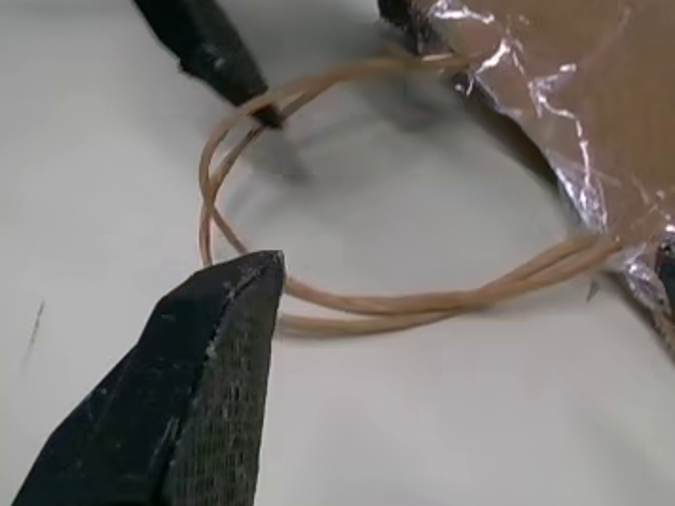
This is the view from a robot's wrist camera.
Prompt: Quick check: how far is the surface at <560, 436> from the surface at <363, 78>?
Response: ~4.9 inches

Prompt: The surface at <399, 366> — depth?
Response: ~7.0 inches

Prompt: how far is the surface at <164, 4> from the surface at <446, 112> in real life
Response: ~3.4 inches

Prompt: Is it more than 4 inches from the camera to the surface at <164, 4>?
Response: Yes

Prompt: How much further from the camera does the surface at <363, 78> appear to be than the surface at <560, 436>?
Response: ~2.8 inches

